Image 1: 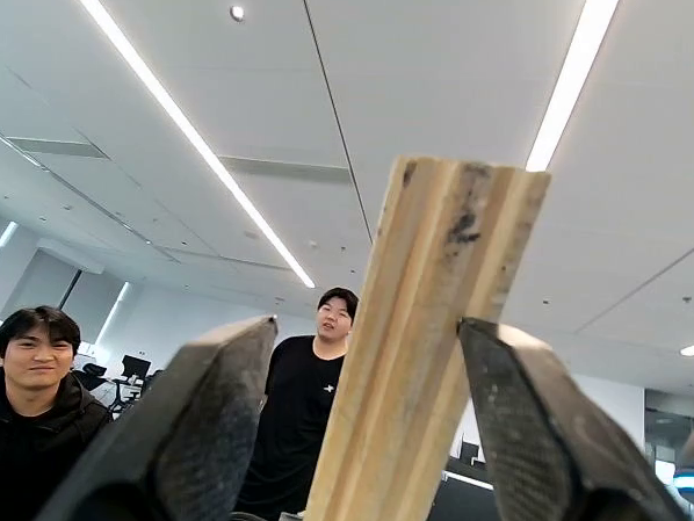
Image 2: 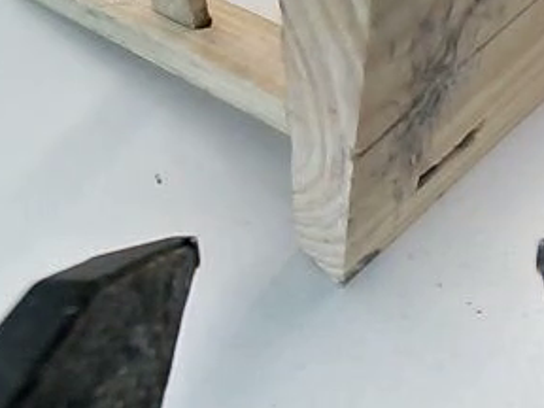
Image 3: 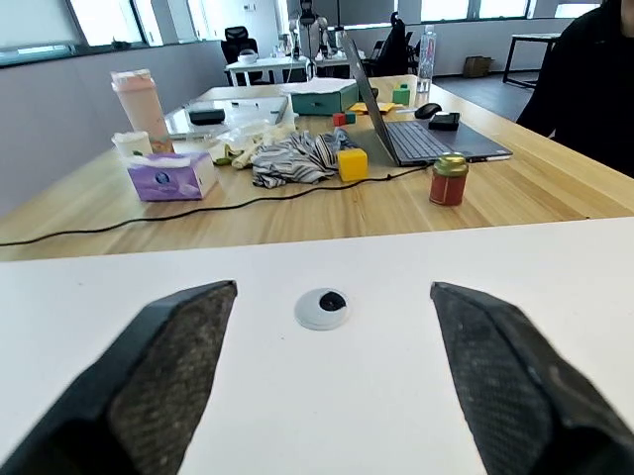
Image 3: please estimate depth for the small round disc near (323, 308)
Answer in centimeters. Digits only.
32
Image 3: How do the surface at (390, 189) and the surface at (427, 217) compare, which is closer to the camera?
surface at (427, 217)
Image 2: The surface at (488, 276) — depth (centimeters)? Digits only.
20
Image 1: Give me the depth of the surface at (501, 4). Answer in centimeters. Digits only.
128
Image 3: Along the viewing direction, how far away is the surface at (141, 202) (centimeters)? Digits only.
59
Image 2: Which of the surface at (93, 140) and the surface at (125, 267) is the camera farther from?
surface at (93, 140)
